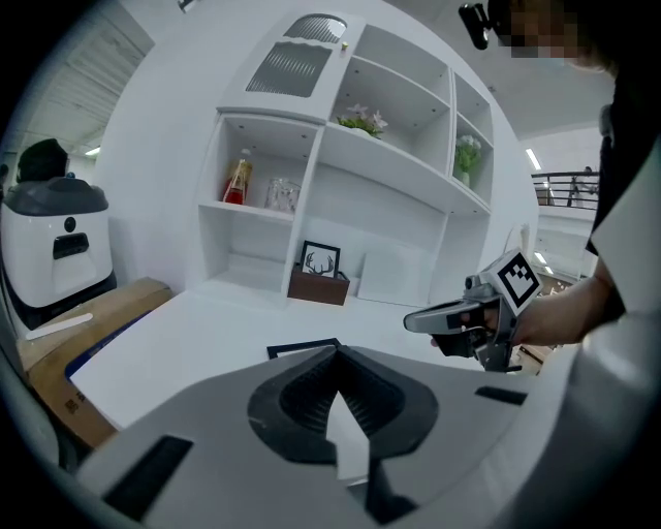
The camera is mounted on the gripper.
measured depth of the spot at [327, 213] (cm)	60.7
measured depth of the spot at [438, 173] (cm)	38.6
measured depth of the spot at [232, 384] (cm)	5.2
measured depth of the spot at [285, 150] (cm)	44.9
